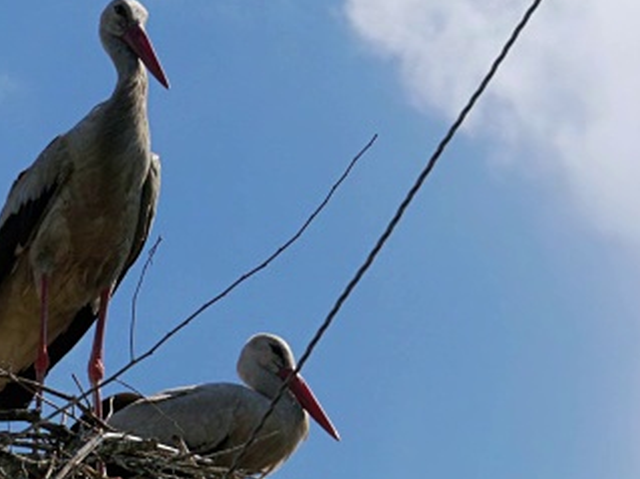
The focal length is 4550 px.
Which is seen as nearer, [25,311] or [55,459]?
[55,459]

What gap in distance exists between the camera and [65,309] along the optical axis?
59.6ft

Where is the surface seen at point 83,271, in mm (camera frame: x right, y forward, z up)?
(-933, 17939, -127)

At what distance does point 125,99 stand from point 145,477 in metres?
5.27

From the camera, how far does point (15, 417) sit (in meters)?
12.3

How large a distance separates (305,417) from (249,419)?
2.57 feet

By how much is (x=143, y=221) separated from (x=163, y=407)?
129 cm

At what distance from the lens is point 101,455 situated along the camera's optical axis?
12.5m

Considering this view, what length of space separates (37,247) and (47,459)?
5.70 metres

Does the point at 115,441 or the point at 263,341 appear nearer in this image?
the point at 115,441

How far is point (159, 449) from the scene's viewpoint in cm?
1295

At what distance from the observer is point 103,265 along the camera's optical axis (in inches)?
706

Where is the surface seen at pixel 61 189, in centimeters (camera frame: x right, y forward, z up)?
(-101, 1770, 20)

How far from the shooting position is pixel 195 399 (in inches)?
672

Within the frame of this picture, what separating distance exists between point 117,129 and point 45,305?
74cm

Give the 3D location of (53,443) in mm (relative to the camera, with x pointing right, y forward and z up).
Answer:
(-722, 12311, -554)

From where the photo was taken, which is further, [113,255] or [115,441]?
[113,255]

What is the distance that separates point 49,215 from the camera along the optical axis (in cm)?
1772

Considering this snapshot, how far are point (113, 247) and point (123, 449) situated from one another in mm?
5140

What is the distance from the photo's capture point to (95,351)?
18.1 metres

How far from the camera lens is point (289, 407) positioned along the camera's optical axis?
17.8 m
